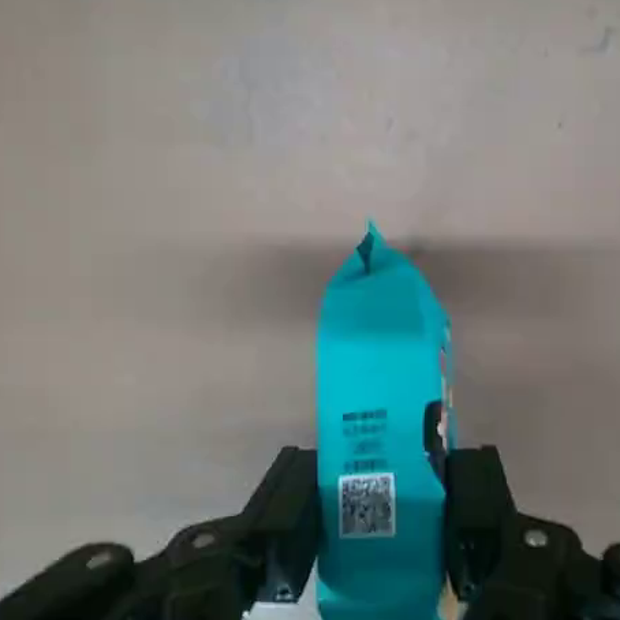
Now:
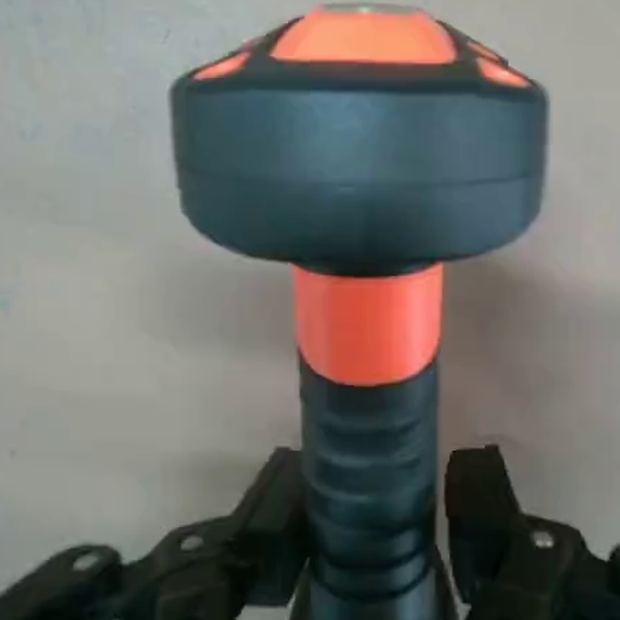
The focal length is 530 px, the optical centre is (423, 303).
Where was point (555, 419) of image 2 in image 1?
out of view
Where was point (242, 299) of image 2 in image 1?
out of view
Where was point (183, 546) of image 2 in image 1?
on the gripper
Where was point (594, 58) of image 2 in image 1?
out of view
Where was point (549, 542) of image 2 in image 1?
on the gripper
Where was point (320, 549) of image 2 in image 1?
on the gripper
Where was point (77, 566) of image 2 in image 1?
on the gripper
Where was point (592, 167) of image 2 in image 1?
out of view
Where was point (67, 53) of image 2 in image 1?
out of view
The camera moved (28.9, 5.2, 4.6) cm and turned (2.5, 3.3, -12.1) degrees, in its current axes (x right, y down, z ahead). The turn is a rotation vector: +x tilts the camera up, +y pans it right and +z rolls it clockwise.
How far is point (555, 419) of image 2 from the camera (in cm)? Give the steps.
In image 1: out of view, so can't triangulate
Depth ≈ 18.6 cm
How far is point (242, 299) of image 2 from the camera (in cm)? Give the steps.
In image 1: out of view, so can't triangulate
Depth ≈ 17.5 cm
